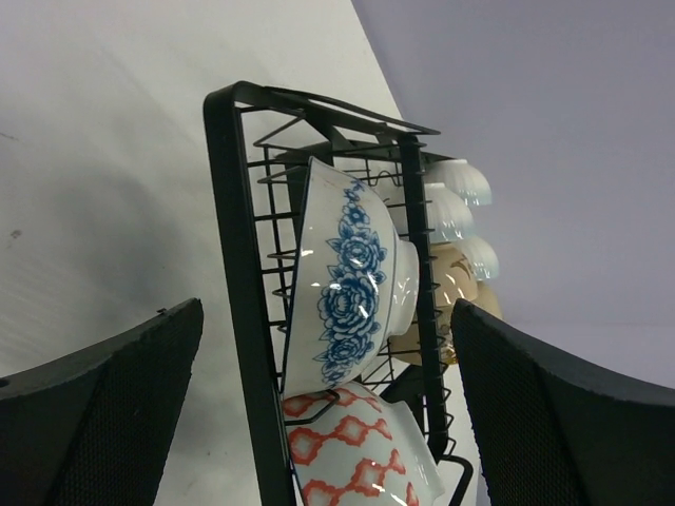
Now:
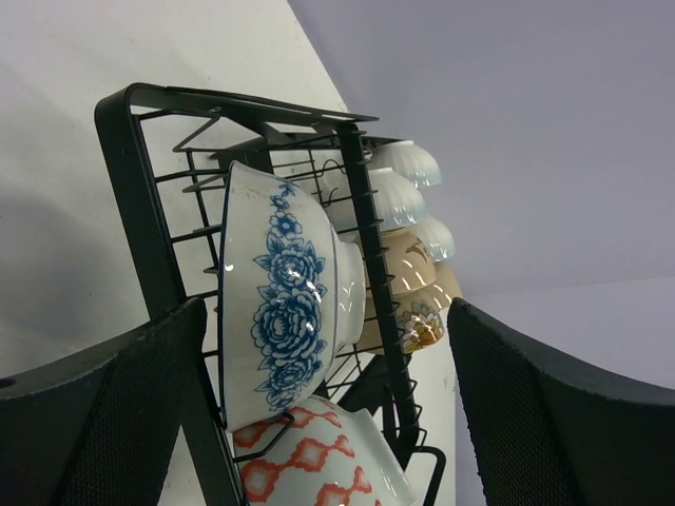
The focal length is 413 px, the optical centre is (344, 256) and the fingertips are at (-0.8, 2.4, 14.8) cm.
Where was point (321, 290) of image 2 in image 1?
[381, 276]
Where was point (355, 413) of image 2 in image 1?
[394, 404]
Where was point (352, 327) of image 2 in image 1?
[403, 319]
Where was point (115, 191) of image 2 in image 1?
[212, 172]
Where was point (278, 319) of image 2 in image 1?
[342, 297]
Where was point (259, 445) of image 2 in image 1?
[306, 415]
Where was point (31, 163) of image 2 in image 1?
[130, 148]
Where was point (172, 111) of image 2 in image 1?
[268, 107]
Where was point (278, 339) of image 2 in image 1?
[340, 315]
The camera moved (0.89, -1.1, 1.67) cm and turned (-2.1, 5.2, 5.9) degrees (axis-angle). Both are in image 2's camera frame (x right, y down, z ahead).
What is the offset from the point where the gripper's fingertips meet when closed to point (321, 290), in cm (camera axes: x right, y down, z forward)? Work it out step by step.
Match in image 1: (381, 276)
Lens distortion: small
With the camera's turn undone = (381, 276) rotated by (2.1, -5.2, -5.9) degrees = (345, 259)
Shift in y = 259 − 290 = -31 px
Pixels from centre = 259 − 256 = 3 px
Depth = (focal length × move down − pixels from centre × move ahead) / shift = (413 × (-1.1) − 3 × 1.67) / (-31) = (-454.3 − 5.01) / (-31) = -459.31 / (-31) = 14.8 cm
Right of the camera = (x − centre x) × depth / focal length = (321 − 344) × 14.8 / 413 = -0.8 cm
Down from the camera = (y − centre y) × depth / focal length = (290 − 256) × 14.8 / 413 = 1.2 cm
Offset = (right, down, depth) − fingertips = (-0.8, 1.2, 14.8) − (-0.8, 2.4, 14.8) = (0.0, -1.2, 0.0) cm
Is that point where the fingertips would close? maybe
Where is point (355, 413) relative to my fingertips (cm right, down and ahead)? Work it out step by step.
Match in image 1: (394, 404)
Lens distortion: small
With the camera's turn undone = (394, 404) rotated by (2.1, -5.2, -5.9) degrees = (370, 382)
Shift in y = 382 − 413 = -31 px
Pixels from centre = 382 − 256 = 126 px
Depth = (focal length × move down − pixels from centre × move ahead) / shift = (413 × (-1.1) − 126 × 1.67) / (-31) = (-454.3 − 210.42) / (-31) = -664.72 / (-31) = 21.4 cm
Right of the camera = (x − centre x) × depth / focal length = (355 − 344) × 21.4 / 413 = 0.6 cm
Down from the camera = (y − centre y) × depth / focal length = (413 − 256) × 21.4 / 413 = 8.1 cm
Offset = (right, down, depth) − fingertips = (0.6, 8.1, 21.4) − (-0.8, 2.4, 14.8) = (1.4, 5.7, 6.6) cm
Is that point where the fingertips would close? no
